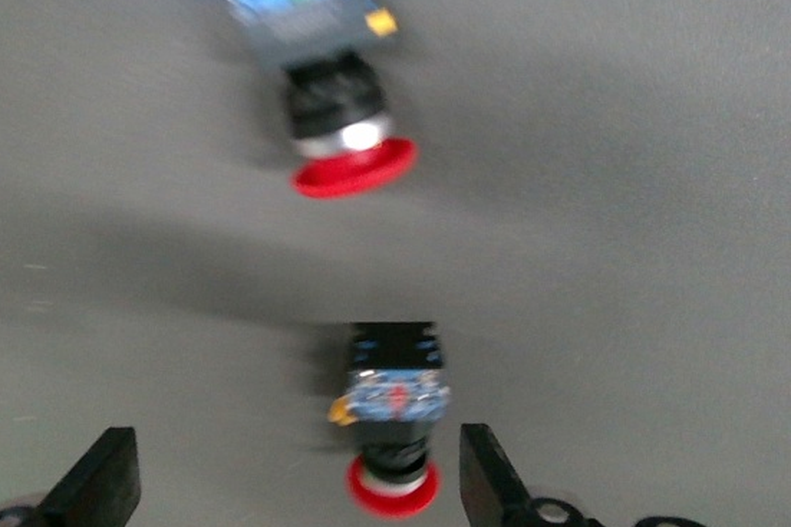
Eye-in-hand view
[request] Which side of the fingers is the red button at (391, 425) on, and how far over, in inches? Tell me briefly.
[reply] From here, 1.2 inches right.
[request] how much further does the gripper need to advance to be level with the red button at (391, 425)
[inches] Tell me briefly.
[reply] 1.6 inches forward.
